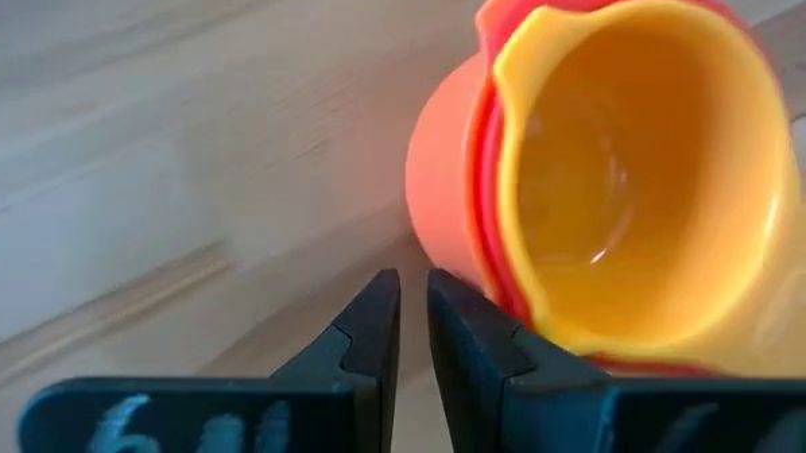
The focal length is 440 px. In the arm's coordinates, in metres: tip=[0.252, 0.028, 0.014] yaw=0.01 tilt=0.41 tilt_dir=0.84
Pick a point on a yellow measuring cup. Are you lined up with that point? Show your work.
Yellow measuring cup: at (624, 170)
Going straight down, the gripper lands at: (385, 271)
Error right in the picture ≈ 0.057 m
Error up in the picture ≈ 0.030 m
Picture right, in the arm's axes = (cos(yaw), sin(yaw)) = (cos(0.01), sin(0.01)) = (1.000, 0.010)
Picture up, in the arm's axes = (-sin(yaw), cos(yaw)) = (-0.010, 1.000)
Move = error right × picture right + error up × picture up = 0.057 × (1.000, 0.010) + 0.030 × (-0.010, 1.000) = (0.057, 0.031) m
New position = tip + move = (0.252, 0.028) + (0.057, 0.031) = (0.309, 0.059) m
Distance to move = √(0.057² + 0.031²) = 0.065 m
Lined up (within 0.02 m)? 0.065 ≥ 0.02, so no
